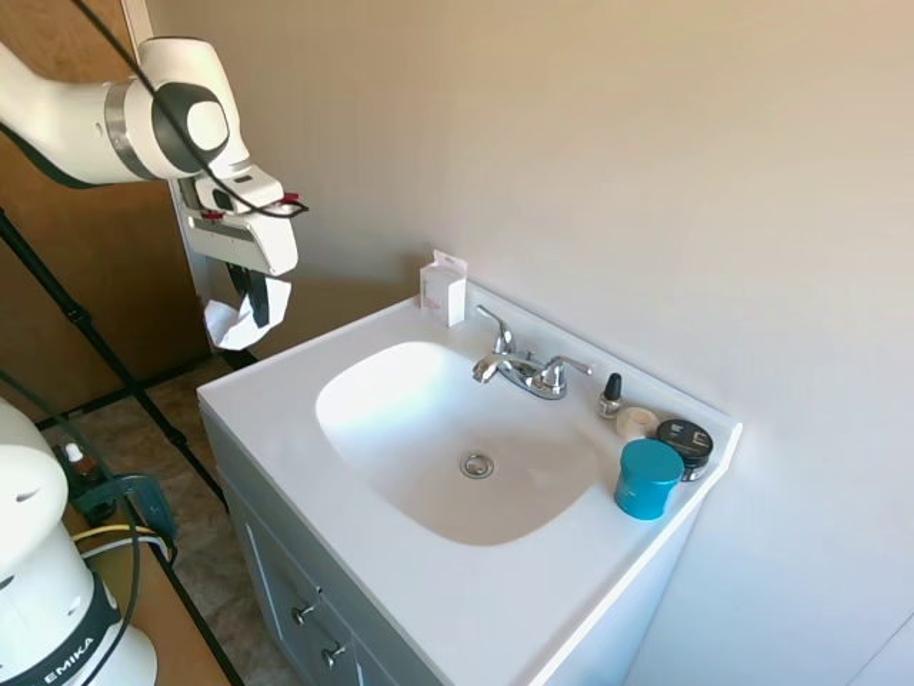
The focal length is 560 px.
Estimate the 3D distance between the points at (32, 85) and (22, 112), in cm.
2.9
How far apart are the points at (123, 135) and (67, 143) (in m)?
0.057
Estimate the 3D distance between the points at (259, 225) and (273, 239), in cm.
2.3
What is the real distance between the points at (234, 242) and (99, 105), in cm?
20.1
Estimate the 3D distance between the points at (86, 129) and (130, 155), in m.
0.043
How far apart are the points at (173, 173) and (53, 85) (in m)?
0.130
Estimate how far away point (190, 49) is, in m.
0.584
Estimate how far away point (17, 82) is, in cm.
48.5
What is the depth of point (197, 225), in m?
0.733
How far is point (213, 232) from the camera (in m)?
0.712
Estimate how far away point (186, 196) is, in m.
0.658
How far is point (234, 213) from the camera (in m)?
0.643
